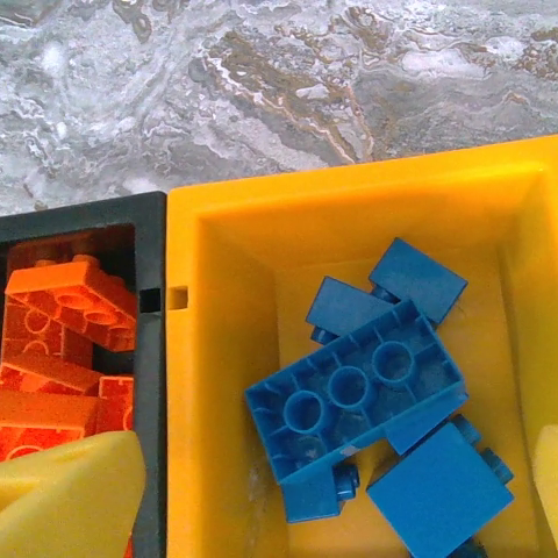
the longer blue lego at pixel 330,403 ahead of fingertips along the tool axis: 4.4 cm
the yellow-orange bin at pixel 499,212 ahead of fingertips along the tool axis: 7.4 cm
the small blue lego at pixel 317,496 ahead of fingertips along the tool axis: 4.0 cm
the yellow-orange bin at pixel 499,212 side relative to gripper (left/right): right
wrist image vertical delta from the tool axis to the small blue lego at pixel 317,496: 6.3 cm down
